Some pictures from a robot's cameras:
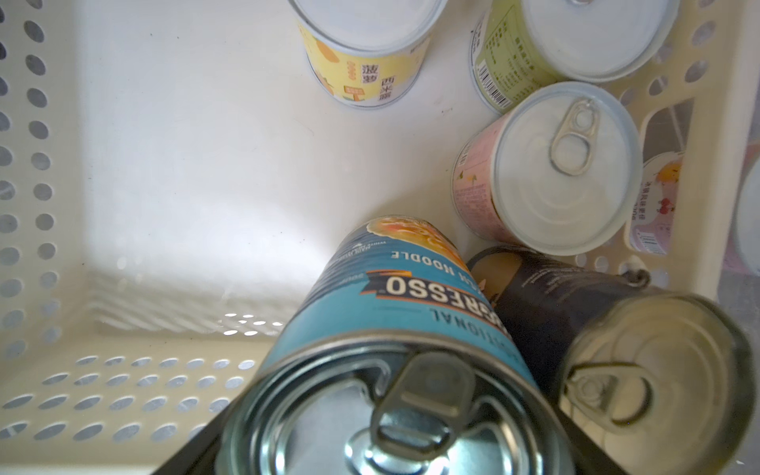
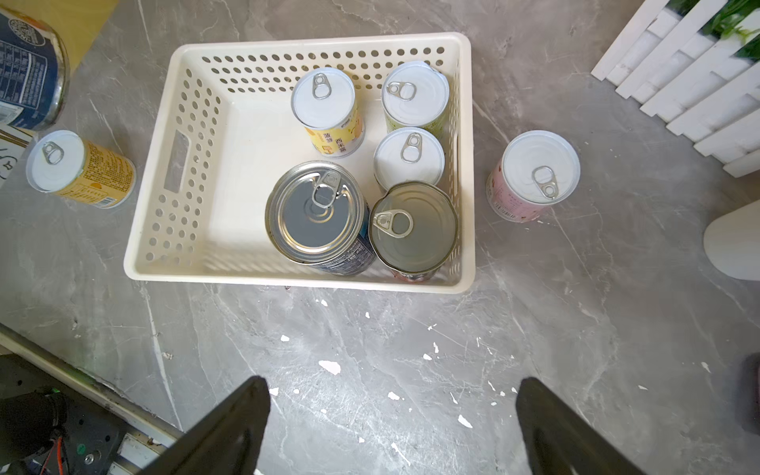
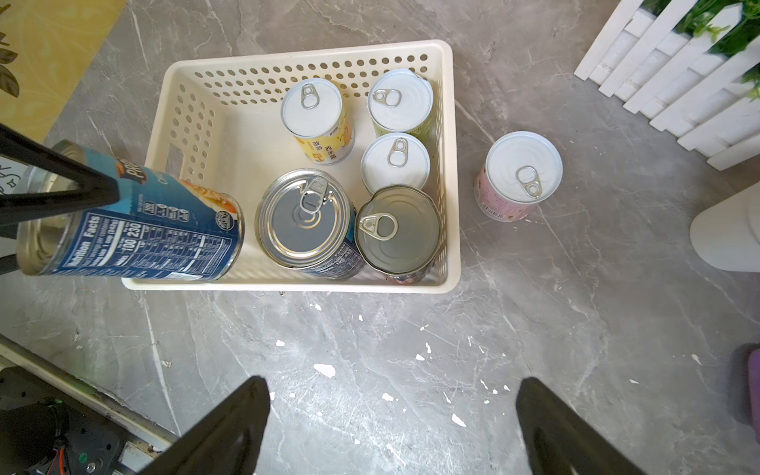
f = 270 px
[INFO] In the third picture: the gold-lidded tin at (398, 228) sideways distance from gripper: Right by 1.0 centimetres
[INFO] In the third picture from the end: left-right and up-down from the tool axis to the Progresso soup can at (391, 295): Right by 0.1 centimetres; up by 4.3 centimetres
